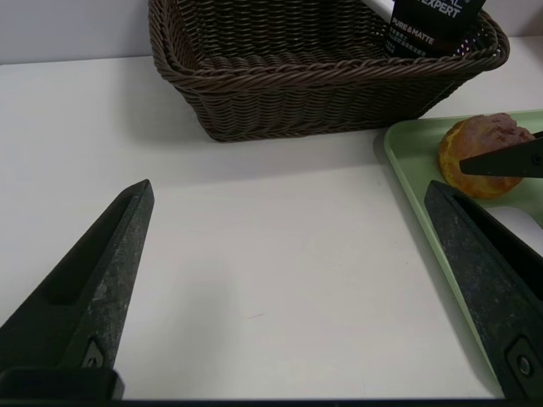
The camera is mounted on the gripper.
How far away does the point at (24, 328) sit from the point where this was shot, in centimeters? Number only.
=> 6.5
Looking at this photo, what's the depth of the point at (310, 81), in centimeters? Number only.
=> 26.9
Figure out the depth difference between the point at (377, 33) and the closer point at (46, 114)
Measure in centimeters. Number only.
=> 7.8
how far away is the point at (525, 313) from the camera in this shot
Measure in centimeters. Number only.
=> 7.6
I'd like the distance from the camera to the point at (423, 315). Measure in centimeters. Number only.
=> 26.8
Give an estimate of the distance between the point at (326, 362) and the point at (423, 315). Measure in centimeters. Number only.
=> 8.0
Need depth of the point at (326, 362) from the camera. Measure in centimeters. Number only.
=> 24.5
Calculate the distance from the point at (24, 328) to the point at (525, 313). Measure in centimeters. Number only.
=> 9.8
